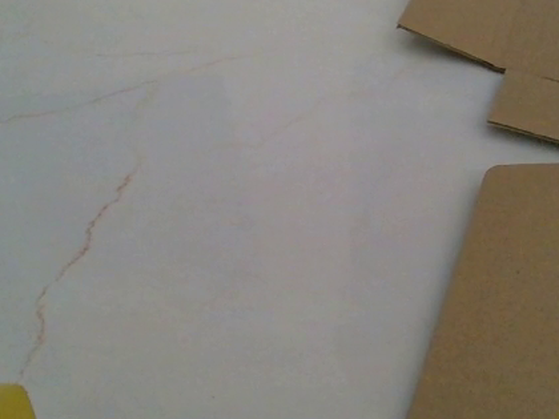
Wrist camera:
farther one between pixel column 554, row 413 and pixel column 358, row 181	Pixel column 358, row 181
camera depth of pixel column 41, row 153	0.246 m
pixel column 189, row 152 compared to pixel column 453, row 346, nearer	Pixel column 453, row 346
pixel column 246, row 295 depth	0.184 m
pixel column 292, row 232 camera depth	0.201 m
